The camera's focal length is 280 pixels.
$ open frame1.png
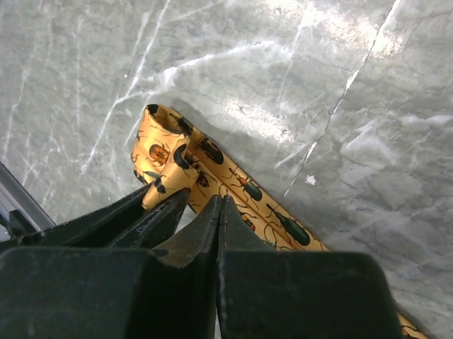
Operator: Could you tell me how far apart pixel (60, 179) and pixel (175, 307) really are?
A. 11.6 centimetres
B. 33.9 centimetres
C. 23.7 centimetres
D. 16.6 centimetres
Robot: B
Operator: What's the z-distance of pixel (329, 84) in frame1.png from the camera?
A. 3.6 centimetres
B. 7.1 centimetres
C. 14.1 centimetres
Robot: C
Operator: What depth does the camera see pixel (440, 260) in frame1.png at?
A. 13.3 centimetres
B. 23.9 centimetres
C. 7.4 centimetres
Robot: A
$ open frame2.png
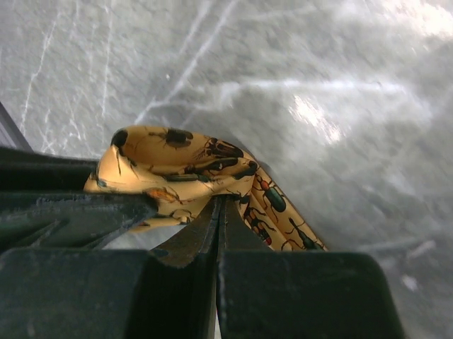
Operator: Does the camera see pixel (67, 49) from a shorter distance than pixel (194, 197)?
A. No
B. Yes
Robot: A
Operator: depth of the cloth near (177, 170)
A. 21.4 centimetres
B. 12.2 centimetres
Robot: B
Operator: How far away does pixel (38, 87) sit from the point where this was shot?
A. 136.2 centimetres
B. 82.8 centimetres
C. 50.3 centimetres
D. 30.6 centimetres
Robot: D
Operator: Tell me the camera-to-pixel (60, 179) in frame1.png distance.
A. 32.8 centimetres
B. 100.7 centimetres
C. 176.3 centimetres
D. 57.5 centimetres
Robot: A
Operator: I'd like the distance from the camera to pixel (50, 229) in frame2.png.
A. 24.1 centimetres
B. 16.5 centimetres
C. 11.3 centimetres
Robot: C
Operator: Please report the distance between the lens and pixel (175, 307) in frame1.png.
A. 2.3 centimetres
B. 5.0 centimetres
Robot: B
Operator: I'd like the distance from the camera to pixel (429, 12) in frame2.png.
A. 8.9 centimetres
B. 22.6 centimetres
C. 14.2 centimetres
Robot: A
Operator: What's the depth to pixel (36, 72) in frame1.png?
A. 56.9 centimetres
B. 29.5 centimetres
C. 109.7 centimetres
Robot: B
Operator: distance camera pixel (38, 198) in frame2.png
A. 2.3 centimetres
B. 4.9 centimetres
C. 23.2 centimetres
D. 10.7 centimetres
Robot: D
